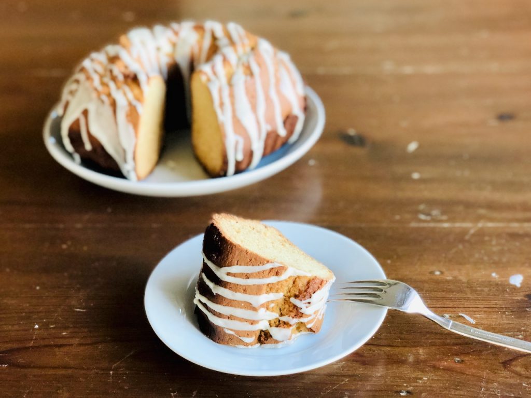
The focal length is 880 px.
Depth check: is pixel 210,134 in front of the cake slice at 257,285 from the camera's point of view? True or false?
false

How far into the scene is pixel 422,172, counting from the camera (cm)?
Approximately 78.9 cm.

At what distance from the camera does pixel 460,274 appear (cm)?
That's 67.1 cm.

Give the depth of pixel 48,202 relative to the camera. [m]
Somewhere near 0.763 m.

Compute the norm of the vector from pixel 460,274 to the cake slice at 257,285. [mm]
Straight line: 174 mm.

